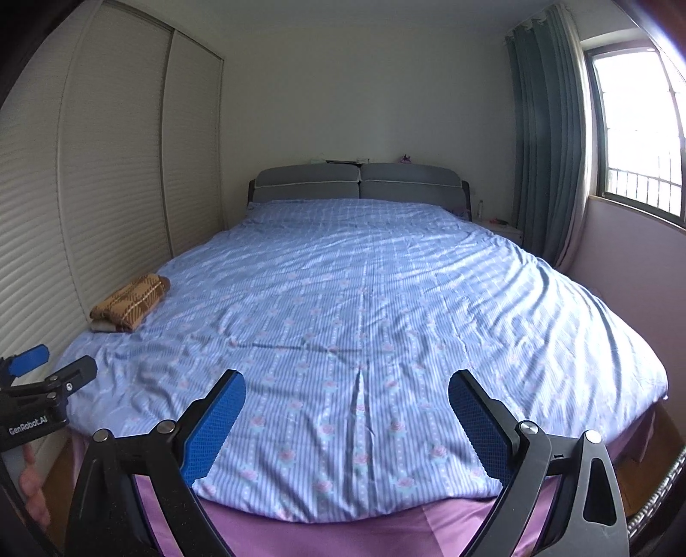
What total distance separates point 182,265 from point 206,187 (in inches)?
60.70

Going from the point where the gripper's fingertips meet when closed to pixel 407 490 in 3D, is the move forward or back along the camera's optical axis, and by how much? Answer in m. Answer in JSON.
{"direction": "forward", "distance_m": 0.107}

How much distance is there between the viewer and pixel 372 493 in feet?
0.776

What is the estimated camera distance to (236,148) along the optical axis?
2074 mm

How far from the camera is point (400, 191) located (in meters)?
1.945

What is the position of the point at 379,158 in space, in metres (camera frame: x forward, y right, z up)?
(2.133, 0.286, 1.221)

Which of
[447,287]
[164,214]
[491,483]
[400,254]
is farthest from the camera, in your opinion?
[164,214]

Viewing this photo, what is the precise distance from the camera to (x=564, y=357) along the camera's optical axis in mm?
411

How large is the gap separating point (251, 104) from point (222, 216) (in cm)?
116.3

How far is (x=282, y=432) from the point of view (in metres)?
0.327

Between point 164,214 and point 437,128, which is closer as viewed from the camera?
point 164,214

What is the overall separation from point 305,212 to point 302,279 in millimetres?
1025

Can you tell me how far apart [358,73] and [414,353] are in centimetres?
253.3

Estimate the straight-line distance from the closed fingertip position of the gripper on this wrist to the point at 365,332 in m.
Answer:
0.402

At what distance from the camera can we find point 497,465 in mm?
64

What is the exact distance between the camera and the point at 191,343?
1.571ft

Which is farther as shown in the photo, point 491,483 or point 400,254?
point 400,254

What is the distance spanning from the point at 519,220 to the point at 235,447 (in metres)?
2.697

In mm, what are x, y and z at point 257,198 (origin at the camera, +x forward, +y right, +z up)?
(1964, -730, 790)

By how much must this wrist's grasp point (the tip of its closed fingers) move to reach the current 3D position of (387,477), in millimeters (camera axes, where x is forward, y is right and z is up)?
(126, 47, -179)

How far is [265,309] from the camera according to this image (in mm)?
603

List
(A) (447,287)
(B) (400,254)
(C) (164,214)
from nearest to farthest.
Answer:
(A) (447,287) → (B) (400,254) → (C) (164,214)

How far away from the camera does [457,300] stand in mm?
631

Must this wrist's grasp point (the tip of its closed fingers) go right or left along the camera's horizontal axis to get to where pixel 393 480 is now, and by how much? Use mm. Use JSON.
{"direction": "right", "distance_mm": 53}

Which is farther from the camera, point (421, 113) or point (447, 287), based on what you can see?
point (421, 113)

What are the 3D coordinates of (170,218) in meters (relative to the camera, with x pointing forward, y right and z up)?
(1.566, -1.293, 0.564)

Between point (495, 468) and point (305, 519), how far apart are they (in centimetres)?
25.6
